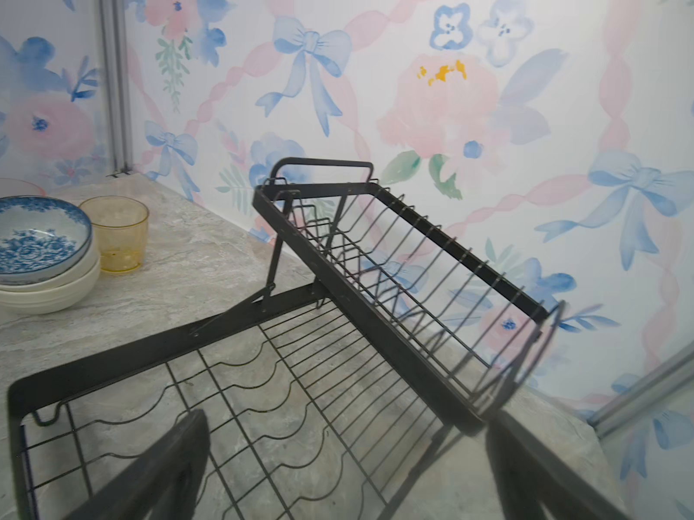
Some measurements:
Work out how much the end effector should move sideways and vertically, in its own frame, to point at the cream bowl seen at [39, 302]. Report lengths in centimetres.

left: 35.2; down: 10.4

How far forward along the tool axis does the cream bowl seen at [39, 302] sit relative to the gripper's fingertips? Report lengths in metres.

0.222

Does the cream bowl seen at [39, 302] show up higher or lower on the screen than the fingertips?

higher

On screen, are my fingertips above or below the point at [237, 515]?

above

